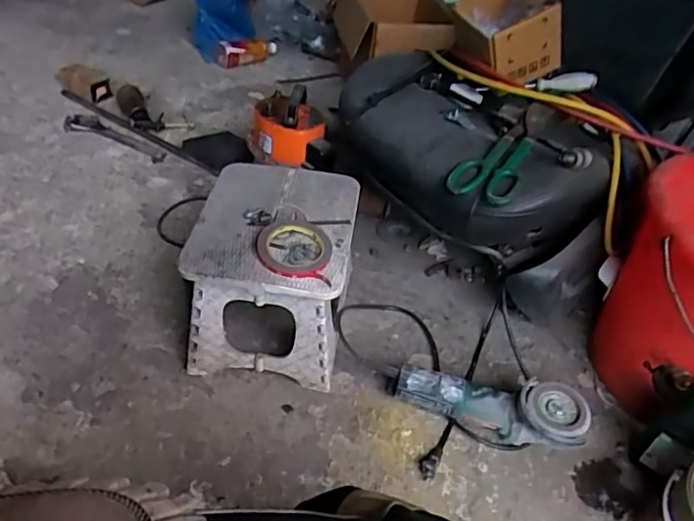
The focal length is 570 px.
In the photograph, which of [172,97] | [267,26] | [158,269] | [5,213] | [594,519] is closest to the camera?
[594,519]

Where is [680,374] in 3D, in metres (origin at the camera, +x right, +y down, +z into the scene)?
(0.492, 0.168, 0.846)

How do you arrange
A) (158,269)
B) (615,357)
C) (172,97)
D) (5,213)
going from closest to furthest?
(615,357) < (158,269) < (5,213) < (172,97)

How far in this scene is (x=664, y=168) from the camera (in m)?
0.835

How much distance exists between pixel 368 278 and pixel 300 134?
0.338 metres

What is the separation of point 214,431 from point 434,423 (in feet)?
1.132

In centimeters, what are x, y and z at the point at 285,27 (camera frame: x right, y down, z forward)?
(-21.5, -81.7, 201.5)

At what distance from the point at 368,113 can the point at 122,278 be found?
56.3 cm

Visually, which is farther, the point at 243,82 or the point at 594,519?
the point at 243,82

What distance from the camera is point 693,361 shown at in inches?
32.07

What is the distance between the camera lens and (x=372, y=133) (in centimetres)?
103.7

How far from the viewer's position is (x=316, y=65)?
198.6 centimetres

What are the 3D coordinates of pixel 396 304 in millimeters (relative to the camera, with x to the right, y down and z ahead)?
(95, 84, 1100)

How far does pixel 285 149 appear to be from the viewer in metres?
1.263

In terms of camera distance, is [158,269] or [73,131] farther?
[73,131]

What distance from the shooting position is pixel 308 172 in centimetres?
101.0

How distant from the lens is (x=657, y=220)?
2.480ft

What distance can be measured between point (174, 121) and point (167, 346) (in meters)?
0.806

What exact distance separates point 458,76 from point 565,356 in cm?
54.5

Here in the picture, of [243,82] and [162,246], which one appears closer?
[162,246]

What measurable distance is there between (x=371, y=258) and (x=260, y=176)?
0.331 meters

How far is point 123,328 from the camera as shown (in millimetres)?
1024

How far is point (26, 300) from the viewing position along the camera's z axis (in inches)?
41.83
